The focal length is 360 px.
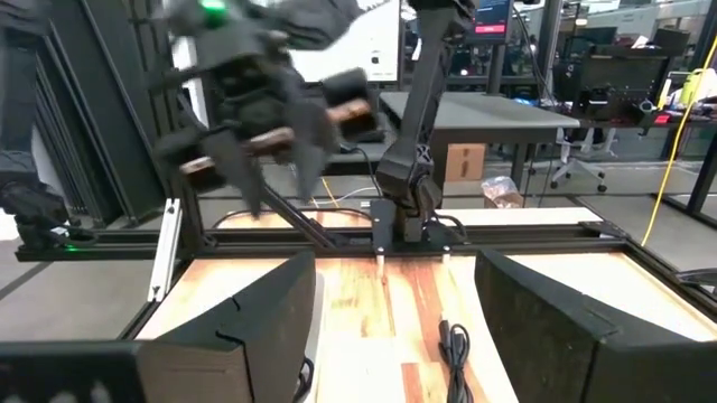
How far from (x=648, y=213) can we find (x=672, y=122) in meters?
0.937

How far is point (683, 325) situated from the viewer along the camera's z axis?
44.8 cm

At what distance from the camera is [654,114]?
205.7cm

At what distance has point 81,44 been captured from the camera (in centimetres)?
201.0

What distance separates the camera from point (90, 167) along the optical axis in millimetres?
2226

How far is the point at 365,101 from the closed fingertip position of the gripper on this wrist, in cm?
22.6

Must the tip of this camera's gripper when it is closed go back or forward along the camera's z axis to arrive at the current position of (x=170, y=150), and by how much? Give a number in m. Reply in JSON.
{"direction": "forward", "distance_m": 0.179}

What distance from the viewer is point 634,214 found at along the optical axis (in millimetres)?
2782

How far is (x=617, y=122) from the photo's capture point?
2077mm

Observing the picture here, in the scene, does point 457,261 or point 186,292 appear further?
point 457,261

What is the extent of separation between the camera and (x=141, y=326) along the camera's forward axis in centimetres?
44.8

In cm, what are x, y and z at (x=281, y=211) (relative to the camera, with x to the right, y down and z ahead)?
(-13.1, 1.5, 56.8)

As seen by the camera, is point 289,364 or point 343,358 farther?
point 343,358

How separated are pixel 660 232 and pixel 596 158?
1.077m

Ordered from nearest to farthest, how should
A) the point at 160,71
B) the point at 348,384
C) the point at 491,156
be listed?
the point at 348,384
the point at 160,71
the point at 491,156

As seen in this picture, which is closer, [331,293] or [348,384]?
[348,384]

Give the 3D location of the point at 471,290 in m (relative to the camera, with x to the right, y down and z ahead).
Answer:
(0.151, 0.127, 0.516)

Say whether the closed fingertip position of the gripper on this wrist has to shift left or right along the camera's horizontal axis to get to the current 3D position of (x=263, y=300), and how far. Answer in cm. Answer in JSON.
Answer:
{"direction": "left", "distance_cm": 3.1}

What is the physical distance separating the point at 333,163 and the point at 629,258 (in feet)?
2.104

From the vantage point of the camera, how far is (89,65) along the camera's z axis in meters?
2.053

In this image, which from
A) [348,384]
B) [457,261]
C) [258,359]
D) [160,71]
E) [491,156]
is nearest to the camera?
[258,359]

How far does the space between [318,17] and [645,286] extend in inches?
22.48

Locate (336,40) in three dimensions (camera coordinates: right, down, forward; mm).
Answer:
(-29, -164, 368)

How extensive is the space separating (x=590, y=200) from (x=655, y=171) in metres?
1.237

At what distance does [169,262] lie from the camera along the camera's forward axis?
52.7 cm

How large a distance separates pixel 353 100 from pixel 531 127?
781 millimetres

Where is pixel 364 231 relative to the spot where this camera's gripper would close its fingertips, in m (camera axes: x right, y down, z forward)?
(-0.012, 0.034, 0.532)
